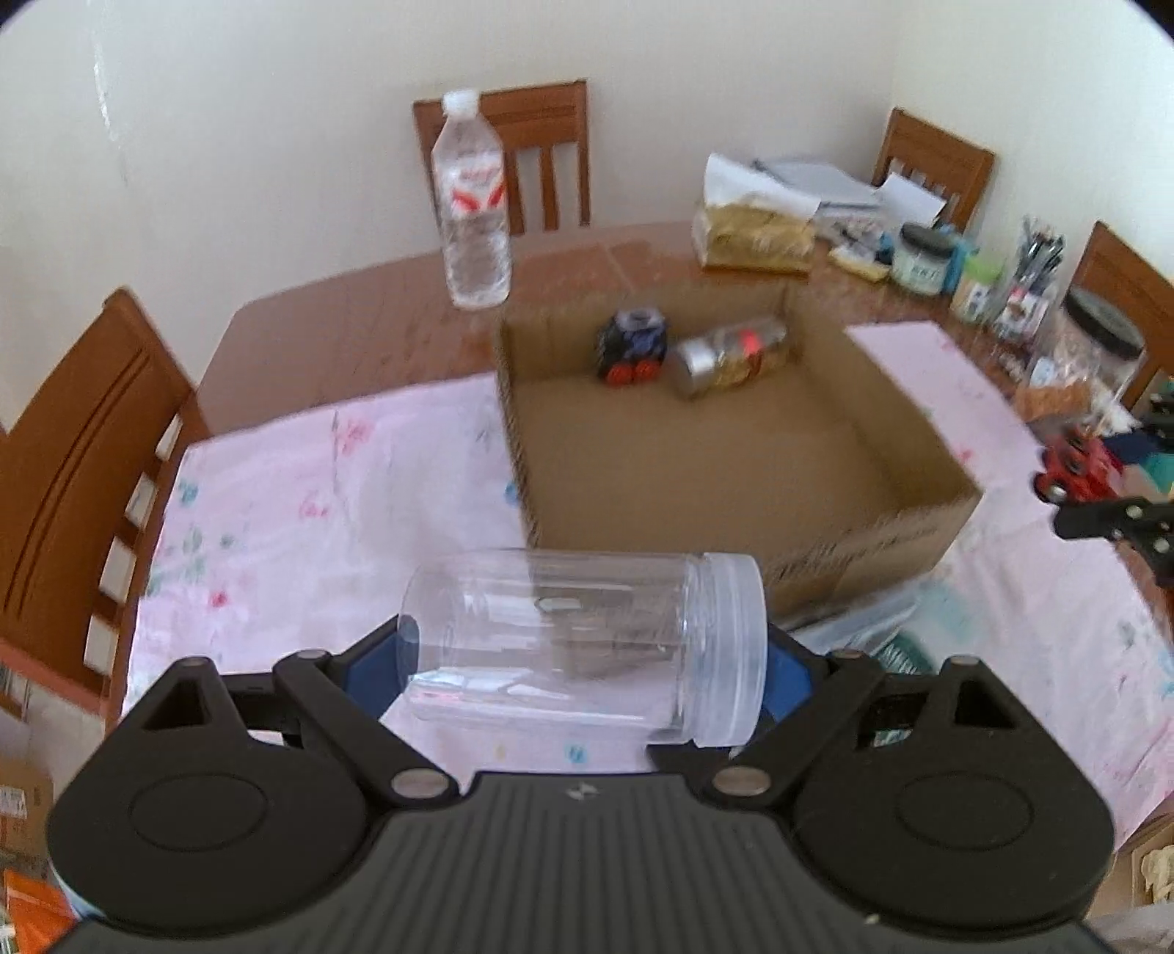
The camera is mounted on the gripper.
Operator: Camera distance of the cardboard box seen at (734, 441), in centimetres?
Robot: about 37.3 centimetres
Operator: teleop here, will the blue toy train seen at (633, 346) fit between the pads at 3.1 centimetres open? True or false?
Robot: false
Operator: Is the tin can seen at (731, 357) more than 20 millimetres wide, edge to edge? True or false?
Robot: true
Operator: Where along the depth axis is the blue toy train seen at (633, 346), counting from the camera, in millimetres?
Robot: about 393 millimetres
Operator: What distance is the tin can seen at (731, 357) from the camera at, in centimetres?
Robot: about 38.4 centimetres
